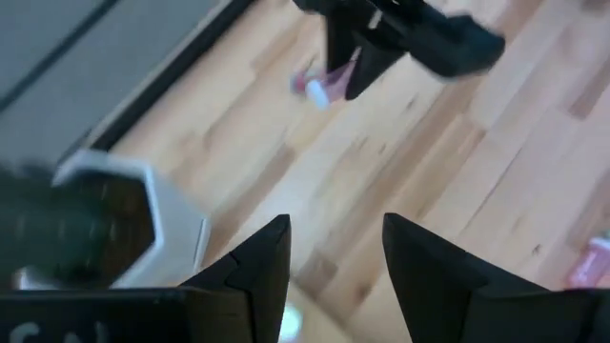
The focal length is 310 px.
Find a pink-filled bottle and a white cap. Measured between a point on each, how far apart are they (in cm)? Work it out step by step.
Pink-filled bottle: at (589, 270), depth ≈ 33.9 cm
White cap: at (316, 93), depth ≈ 25.7 cm
Gap in the image plane ≈ 35.0 cm
Depth gap = 33.9 - 25.7 = 8.2 cm
Total distance = √(gap in the image plane² + depth gap²) = √(35.0² + 8.2²) = 35.9 cm
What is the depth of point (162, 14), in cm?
156.6
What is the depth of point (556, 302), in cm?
4.0
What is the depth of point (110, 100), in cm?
146.3
